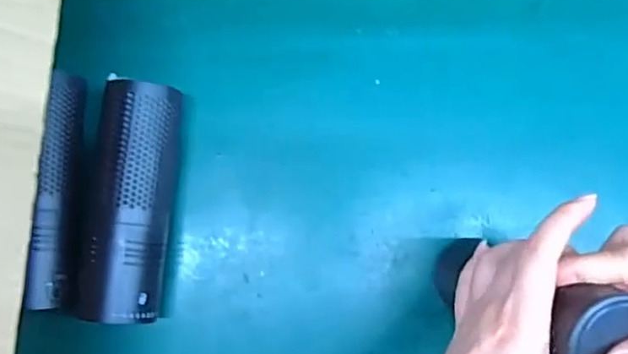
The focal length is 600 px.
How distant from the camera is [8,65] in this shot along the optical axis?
289 mm

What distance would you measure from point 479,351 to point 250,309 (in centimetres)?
19.5

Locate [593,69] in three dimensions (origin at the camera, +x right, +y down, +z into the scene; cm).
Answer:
(22.6, -8.7, 48.1)

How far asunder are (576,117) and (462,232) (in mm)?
135

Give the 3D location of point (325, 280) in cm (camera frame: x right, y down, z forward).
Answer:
(0.8, 7.7, 44.5)

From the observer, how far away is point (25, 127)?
289 millimetres

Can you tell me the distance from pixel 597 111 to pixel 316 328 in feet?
0.92

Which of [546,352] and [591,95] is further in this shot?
[591,95]

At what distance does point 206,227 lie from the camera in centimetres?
45.3

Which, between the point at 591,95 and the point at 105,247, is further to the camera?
the point at 591,95

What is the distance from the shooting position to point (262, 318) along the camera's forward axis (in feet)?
1.44

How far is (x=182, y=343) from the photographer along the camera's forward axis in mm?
431

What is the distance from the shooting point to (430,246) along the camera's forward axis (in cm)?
44.8

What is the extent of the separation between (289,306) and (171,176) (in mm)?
128

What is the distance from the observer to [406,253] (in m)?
0.45

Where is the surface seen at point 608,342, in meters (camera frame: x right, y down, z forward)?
(0.137, 0.077, 0.281)

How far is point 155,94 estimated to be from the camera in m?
0.42

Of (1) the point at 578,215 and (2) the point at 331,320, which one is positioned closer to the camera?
(1) the point at 578,215

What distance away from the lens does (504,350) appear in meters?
0.28

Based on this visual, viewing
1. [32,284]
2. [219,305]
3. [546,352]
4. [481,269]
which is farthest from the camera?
[219,305]

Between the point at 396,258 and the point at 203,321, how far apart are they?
0.15 metres

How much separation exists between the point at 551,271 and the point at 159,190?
0.856 ft

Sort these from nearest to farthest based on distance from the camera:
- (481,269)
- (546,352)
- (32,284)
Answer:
(546,352)
(481,269)
(32,284)
